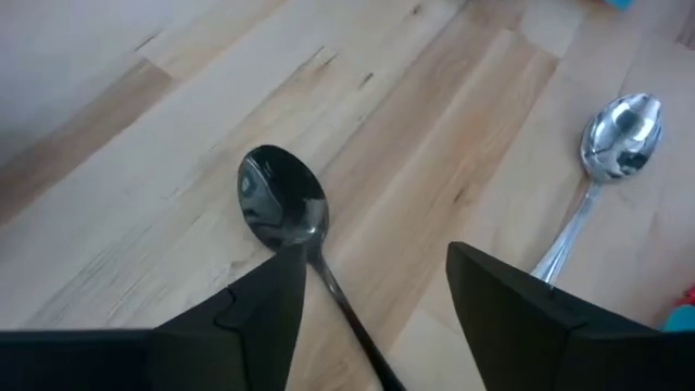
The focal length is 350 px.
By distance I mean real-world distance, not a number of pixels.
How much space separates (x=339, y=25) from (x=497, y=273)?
0.207m

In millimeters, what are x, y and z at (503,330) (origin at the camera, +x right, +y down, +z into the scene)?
(33, 29, 76)

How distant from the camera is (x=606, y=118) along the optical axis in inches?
7.92

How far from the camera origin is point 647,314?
17.5cm

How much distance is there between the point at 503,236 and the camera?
184mm

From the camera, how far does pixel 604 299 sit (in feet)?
0.577

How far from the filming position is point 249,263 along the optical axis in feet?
0.540

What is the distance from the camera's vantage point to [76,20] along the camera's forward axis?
21.2 cm

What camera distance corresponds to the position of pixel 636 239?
0.630 feet

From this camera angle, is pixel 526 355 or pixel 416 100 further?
pixel 416 100

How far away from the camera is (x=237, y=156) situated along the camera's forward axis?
0.612ft

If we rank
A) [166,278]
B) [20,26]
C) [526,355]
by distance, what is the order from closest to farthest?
[526,355]
[166,278]
[20,26]

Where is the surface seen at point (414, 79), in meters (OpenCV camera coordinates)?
(0.041, -0.075, 0.222)

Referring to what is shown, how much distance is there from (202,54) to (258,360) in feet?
0.662

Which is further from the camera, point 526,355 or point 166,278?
point 166,278

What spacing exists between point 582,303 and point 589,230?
0.492ft

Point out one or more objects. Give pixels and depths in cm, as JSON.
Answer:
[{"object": "black spoon", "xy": [285, 206], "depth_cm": 16.1}]

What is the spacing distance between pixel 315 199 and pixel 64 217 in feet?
0.389
